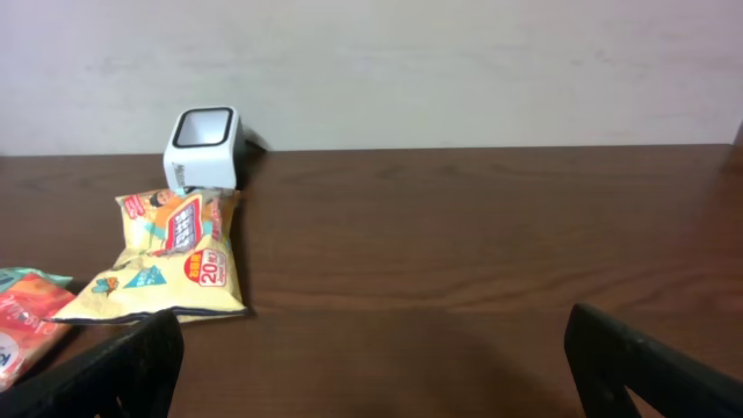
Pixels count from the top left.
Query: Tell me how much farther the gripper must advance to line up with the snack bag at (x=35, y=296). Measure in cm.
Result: approx. 15.9 cm
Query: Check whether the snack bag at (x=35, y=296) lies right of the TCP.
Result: nope
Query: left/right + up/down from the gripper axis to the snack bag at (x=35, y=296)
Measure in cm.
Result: left 25.7 cm; down 11.0 cm
